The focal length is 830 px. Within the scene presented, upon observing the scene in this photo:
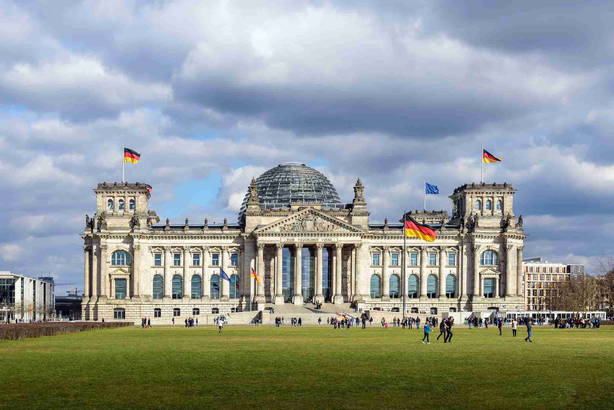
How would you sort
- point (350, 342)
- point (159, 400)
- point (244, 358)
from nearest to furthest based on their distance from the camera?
point (159, 400)
point (244, 358)
point (350, 342)

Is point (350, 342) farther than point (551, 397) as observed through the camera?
Yes

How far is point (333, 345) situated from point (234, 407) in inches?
1306

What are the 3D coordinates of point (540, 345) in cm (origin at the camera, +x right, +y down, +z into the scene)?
(1713, 1034, 6125)

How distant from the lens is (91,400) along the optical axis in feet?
103

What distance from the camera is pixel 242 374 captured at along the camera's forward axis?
39.8 metres

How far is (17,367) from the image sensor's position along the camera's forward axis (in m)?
43.5

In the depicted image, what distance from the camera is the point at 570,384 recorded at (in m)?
35.4

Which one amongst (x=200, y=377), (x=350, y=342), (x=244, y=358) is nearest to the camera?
(x=200, y=377)

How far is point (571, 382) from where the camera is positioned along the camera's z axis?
3597cm

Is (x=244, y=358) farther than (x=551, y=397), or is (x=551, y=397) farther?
(x=244, y=358)

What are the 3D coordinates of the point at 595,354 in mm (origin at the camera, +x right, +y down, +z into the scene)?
(17732, 9196, 51281)

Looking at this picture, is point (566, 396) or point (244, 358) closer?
point (566, 396)

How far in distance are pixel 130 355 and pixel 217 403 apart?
22.5 metres

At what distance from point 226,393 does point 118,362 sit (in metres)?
15.2

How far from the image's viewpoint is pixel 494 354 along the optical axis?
51.8 m

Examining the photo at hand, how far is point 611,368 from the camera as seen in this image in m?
41.8

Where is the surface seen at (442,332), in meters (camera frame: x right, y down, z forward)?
(10.97, 10.29, 67.44)

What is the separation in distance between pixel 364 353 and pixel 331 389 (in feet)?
64.1

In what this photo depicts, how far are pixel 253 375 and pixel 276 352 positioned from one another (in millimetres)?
14431

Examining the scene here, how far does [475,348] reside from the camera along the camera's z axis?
57.5 meters

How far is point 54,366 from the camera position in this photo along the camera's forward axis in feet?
143

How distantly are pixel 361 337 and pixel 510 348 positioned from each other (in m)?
22.3
